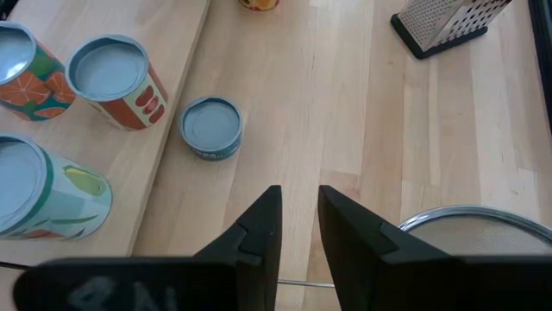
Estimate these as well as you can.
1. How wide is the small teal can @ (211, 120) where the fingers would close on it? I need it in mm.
64
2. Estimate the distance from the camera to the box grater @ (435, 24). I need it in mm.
338
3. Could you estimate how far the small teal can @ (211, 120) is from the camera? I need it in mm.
299
